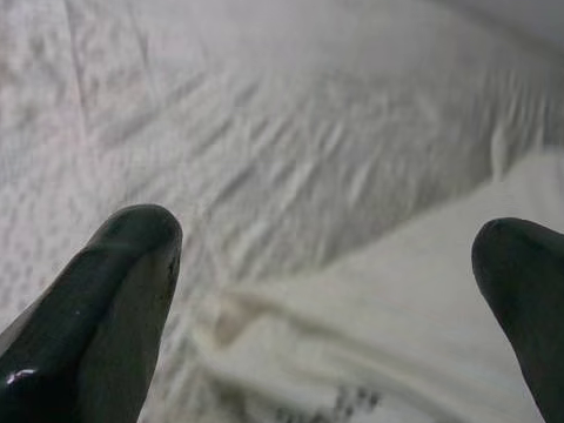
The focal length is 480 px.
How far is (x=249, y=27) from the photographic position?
87.0 cm

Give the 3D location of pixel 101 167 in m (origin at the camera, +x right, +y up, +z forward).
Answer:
(-0.204, 0.050, 0.552)

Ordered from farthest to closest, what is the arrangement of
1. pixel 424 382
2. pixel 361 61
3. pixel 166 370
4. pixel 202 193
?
pixel 361 61, pixel 202 193, pixel 166 370, pixel 424 382

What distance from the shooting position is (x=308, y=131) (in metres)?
0.711

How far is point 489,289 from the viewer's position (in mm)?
100

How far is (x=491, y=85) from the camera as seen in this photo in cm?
99.9

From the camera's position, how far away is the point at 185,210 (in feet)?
1.782

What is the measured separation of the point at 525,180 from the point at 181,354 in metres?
0.404

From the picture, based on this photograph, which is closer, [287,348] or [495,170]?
[287,348]

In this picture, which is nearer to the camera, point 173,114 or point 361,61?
point 173,114

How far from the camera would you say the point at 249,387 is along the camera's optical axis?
368 mm

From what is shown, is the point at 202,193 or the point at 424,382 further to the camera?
the point at 202,193

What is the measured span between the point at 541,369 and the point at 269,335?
31.8 centimetres

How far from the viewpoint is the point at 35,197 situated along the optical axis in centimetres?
50.2

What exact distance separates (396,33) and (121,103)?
662mm

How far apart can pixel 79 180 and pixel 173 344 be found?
21.8 cm

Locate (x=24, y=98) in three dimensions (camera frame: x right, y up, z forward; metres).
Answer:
(-0.315, 0.139, 0.596)

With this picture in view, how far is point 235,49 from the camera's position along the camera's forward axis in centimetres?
80.4

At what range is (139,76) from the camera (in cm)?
68.3

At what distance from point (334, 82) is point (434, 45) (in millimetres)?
364

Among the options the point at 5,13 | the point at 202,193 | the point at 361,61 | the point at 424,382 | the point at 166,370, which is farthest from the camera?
the point at 361,61

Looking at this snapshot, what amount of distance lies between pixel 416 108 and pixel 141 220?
32.49 inches

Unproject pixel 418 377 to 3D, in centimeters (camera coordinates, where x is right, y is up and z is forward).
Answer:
(9.5, -11.5, 33.1)
